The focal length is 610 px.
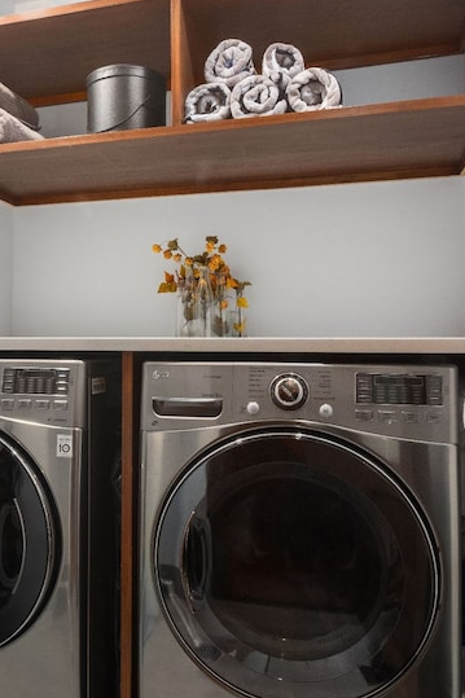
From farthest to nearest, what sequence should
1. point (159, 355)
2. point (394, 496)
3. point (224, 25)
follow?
1. point (224, 25)
2. point (159, 355)
3. point (394, 496)

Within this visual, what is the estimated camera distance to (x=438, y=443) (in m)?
1.32

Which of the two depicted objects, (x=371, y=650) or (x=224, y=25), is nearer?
(x=371, y=650)

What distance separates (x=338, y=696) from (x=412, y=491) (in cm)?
47

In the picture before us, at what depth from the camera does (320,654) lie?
1.35 metres

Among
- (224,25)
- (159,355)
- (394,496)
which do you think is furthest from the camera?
(224,25)

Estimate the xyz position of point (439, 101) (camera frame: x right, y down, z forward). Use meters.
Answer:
(0.55, -0.66, 1.67)

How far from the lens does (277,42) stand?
211cm

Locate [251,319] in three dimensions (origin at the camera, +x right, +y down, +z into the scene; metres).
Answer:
(0.07, -0.11, 2.26)

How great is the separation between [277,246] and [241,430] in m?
1.04

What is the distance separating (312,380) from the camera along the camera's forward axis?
4.49 feet

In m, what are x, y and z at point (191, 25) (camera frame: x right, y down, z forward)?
(-0.14, -1.04, 1.92)

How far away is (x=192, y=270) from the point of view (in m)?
2.11

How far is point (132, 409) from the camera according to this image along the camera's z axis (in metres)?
1.48

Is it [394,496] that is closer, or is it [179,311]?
[394,496]

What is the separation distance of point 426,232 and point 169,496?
1.35 m

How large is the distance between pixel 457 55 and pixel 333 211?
0.67 m

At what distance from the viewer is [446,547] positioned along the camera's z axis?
4.29ft

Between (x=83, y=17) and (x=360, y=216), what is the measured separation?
1.15 metres

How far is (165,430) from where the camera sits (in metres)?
1.42

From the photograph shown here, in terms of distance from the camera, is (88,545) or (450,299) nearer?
(88,545)

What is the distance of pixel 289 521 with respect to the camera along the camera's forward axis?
1.36m

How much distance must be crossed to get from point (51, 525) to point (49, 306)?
1193mm
